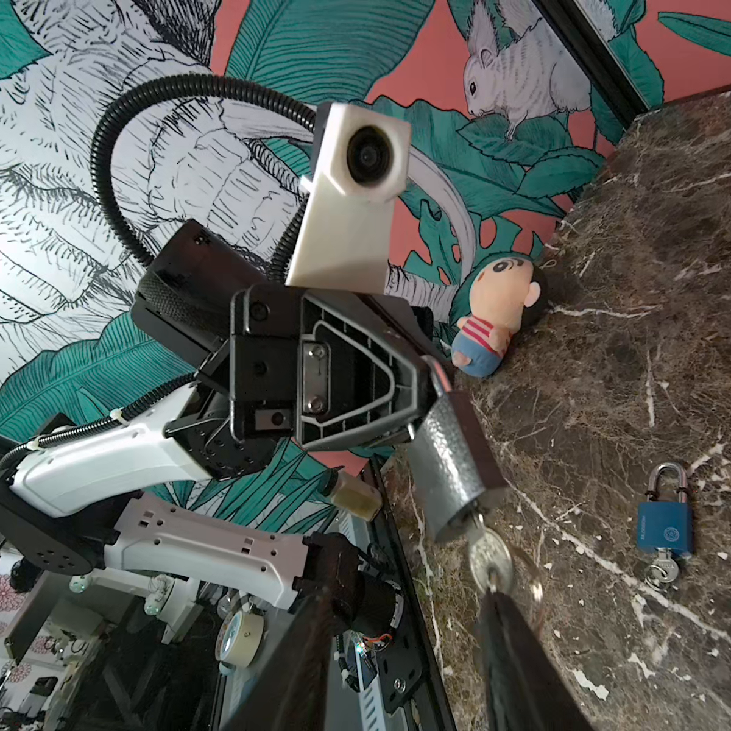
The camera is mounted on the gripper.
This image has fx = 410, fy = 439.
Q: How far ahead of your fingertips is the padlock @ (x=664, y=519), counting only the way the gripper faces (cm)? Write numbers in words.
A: Eighteen centimetres
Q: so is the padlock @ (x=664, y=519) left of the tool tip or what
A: No
